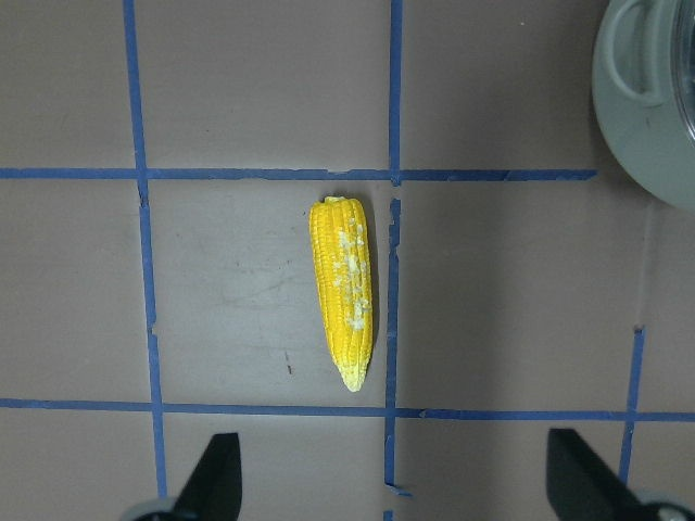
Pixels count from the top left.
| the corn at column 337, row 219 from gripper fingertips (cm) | 30.2 |
